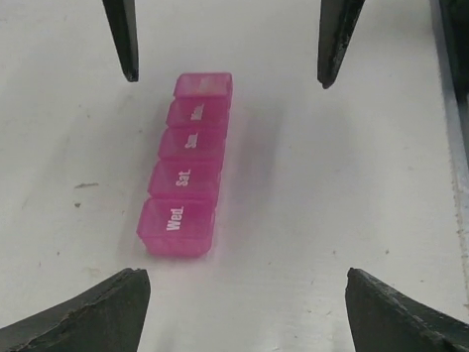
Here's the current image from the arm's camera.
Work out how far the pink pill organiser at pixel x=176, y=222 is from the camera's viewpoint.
0.21m.

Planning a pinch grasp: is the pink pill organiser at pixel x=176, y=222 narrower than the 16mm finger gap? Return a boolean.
False

